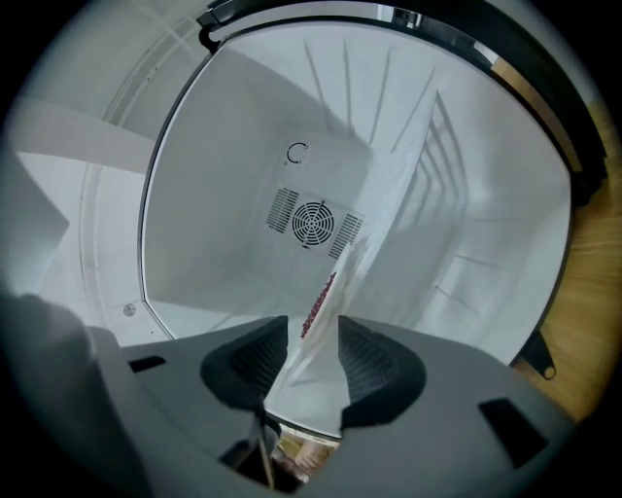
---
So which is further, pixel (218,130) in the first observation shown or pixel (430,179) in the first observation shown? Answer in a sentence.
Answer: Pixel (430,179) in the first observation shown lies farther out.
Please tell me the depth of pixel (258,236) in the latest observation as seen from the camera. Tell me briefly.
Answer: Roughly 309 mm from the viewpoint.
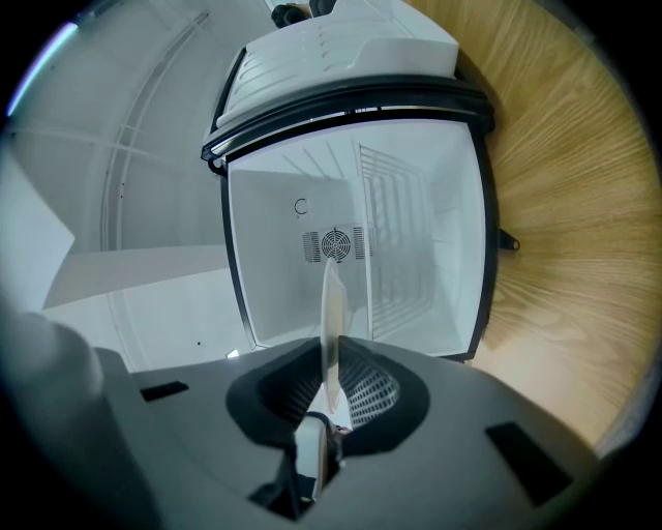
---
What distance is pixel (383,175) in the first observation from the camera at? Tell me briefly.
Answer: Maybe 232 mm.
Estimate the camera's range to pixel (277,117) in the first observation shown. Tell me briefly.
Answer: About 208 mm.
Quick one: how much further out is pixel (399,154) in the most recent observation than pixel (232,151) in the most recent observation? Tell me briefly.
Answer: Estimated 37 mm.
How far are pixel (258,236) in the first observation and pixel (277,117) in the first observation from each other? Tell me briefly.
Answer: ~240 mm
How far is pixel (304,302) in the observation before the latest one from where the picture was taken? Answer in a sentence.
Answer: That's 297 mm.
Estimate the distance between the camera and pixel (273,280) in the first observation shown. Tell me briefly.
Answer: Approximately 308 mm.
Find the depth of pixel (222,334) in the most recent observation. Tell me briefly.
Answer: Somewhere near 2330 mm.
